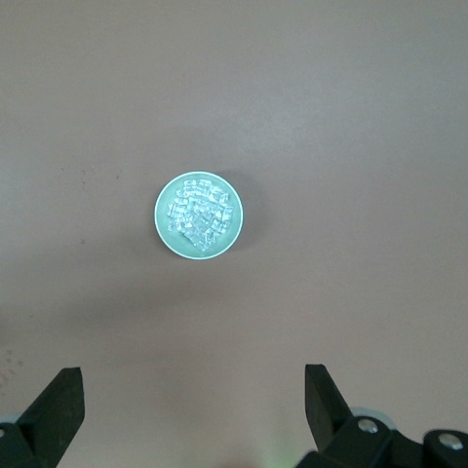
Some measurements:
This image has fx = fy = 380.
Determine the lateral and vertical displacement of the end effector required to align it with the bowl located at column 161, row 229 in the gripper's own frame. Answer in inches. Round it. Reply in plain English.
Answer:
3 in left and 1 in up.
Quick sanity check: is the ice closer than 30 in to the end effector tips? Answer yes or no.
Answer:
Yes
